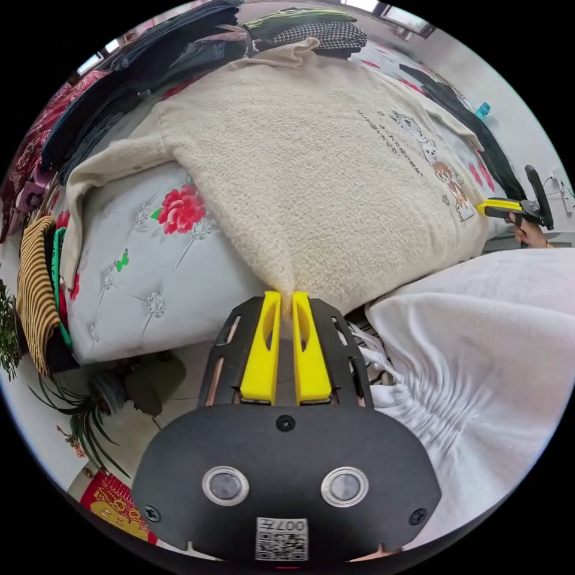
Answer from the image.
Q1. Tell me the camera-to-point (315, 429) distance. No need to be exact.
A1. 4 cm

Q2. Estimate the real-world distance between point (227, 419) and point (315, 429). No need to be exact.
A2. 3 cm

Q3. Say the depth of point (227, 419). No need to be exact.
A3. 5 cm

